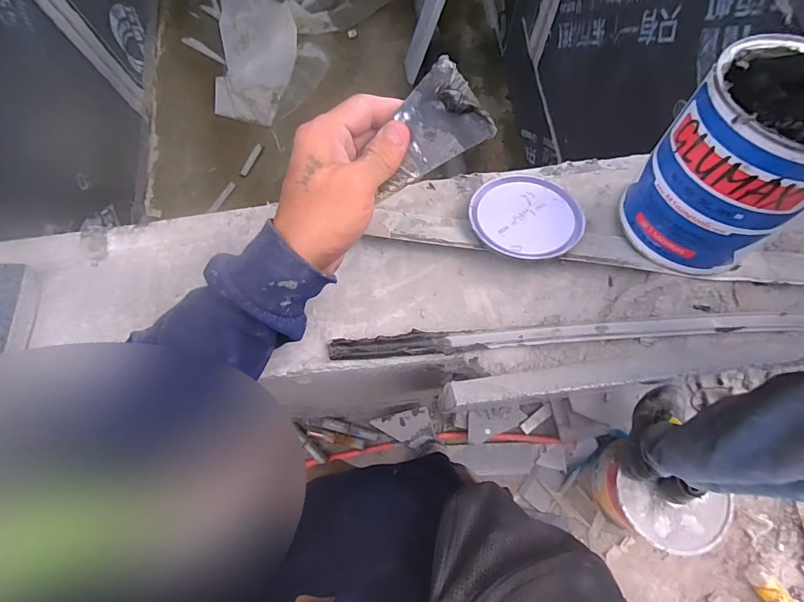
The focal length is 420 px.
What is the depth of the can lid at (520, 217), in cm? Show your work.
Edges: (468, 217), (584, 217)
True span ≈ 9.5 cm
Apparent span = 584 − 468 = 116 px
Distance = focal length × true span / apparent span = 420 × 9.5 / 116 = 34.4 cm
